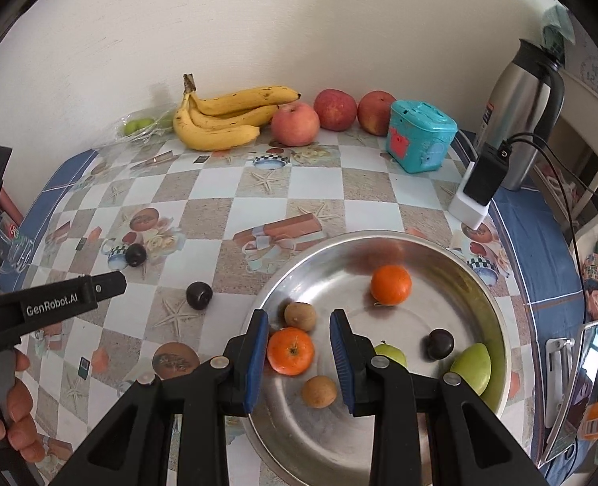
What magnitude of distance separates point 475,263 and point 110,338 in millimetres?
412

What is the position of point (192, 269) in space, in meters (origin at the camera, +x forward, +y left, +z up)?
(0.237, 0.110, -0.027)

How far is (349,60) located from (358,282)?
388mm

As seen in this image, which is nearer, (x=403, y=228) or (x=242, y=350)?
(x=242, y=350)

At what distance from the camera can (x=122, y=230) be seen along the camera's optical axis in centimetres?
27.6

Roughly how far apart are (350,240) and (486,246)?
0.618 feet

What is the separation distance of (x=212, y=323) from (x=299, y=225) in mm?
133

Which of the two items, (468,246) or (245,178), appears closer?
(468,246)

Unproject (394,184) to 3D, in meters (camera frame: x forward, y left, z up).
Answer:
(0.295, -0.124, 0.076)

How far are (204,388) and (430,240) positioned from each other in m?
0.257

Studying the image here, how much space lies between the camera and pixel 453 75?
32.2cm

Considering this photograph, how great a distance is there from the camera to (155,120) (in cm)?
41.1

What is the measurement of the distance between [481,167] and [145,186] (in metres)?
0.457

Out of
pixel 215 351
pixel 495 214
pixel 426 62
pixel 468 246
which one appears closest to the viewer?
pixel 215 351

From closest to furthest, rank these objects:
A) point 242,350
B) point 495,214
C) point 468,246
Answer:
point 242,350, point 468,246, point 495,214

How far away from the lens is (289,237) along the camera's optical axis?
25.3cm

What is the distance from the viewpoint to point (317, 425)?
15.0 centimetres

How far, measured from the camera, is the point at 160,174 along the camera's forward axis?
0.334 meters

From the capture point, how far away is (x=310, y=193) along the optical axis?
0.288m

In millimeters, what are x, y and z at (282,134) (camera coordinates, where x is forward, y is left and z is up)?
(325, 24, 156)

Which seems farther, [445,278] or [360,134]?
[360,134]

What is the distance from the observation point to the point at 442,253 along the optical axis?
19.9 centimetres

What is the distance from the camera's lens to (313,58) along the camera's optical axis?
346mm
